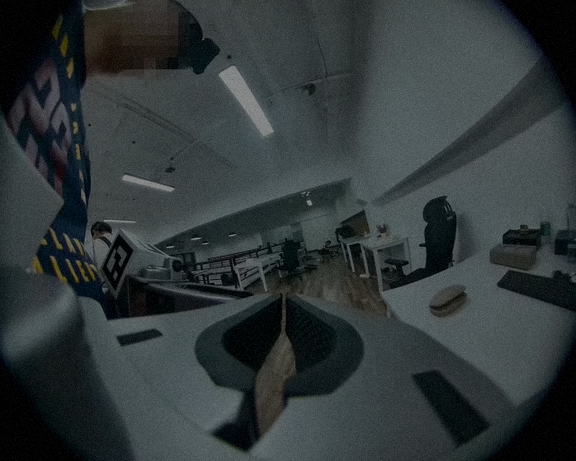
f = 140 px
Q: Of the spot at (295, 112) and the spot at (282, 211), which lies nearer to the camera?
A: The spot at (295, 112)
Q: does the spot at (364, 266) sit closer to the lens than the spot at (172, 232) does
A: Yes
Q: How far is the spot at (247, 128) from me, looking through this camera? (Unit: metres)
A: Approximately 2.21 meters
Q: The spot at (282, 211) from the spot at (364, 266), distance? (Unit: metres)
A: Approximately 2.96 meters
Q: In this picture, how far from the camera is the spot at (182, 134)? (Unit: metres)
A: Approximately 1.80 meters
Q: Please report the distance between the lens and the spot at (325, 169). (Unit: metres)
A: Approximately 2.98 meters
